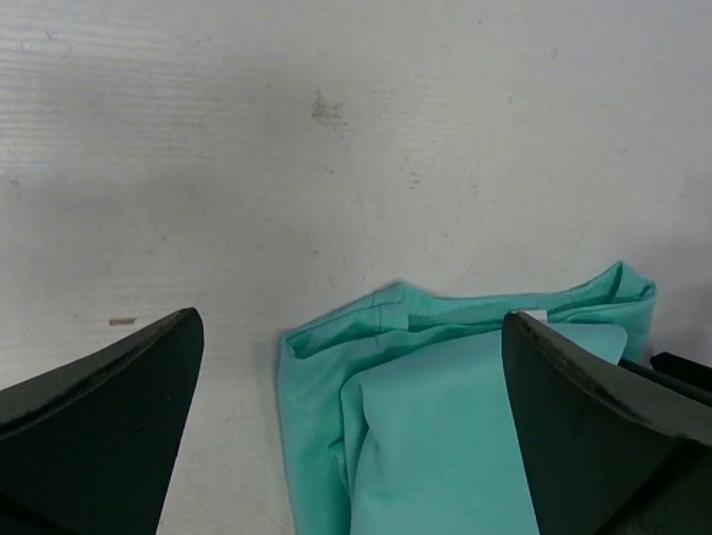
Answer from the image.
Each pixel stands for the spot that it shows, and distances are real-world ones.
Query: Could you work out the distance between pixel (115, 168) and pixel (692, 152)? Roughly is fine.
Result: 36 centimeters.
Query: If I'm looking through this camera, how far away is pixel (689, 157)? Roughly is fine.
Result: 37 centimeters.
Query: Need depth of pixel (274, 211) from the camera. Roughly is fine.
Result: 26 centimeters.
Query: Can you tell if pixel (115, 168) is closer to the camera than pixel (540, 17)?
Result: Yes.
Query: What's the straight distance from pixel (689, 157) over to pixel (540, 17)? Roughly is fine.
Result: 16 centimeters.
